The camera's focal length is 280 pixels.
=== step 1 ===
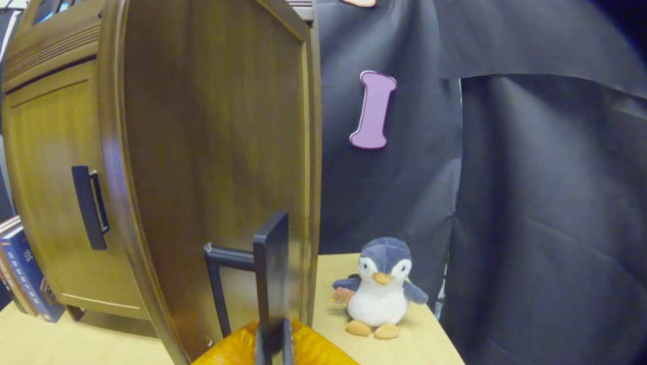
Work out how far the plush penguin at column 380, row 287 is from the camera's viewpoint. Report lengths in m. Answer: 0.306m
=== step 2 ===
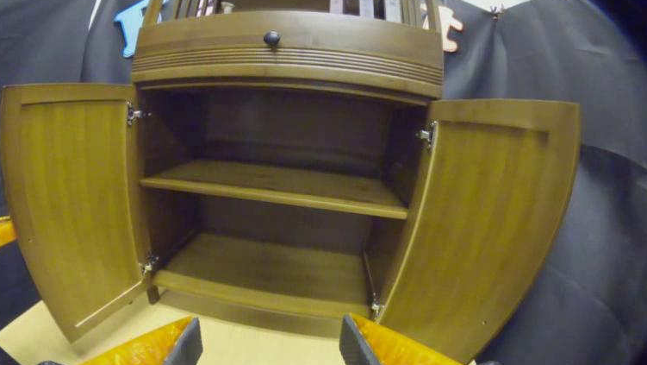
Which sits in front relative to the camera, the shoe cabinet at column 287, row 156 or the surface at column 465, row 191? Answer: the surface at column 465, row 191
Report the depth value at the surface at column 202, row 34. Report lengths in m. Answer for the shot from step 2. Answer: 0.383m
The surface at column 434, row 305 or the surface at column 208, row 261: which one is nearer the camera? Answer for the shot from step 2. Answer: the surface at column 434, row 305
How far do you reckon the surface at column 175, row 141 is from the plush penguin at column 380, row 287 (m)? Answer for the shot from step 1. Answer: 0.294m
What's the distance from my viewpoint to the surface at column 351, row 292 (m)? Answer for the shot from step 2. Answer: 0.620m
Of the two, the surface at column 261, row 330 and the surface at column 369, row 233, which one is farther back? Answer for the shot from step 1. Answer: the surface at column 369, row 233
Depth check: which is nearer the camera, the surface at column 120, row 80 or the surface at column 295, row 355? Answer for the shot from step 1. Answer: the surface at column 120, row 80
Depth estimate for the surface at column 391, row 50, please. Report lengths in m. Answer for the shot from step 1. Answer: 0.605m
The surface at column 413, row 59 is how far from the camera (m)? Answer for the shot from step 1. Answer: 0.622m
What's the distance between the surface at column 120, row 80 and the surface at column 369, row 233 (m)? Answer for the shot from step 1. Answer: 0.729m
